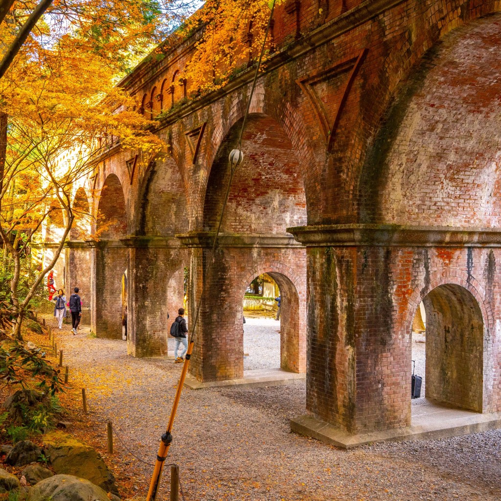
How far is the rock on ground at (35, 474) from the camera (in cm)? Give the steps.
Opposite edges: (27, 482), (51, 471)
Actual span ≈ 28.8 cm
Apparent span = √((51 - 27)² + (482 - 471)²) = 26 px
Focal length ≈ 530 px
Distance from the camera = focal length · actual span / apparent span = 530 · 28.8 / 26 = 587.1 cm
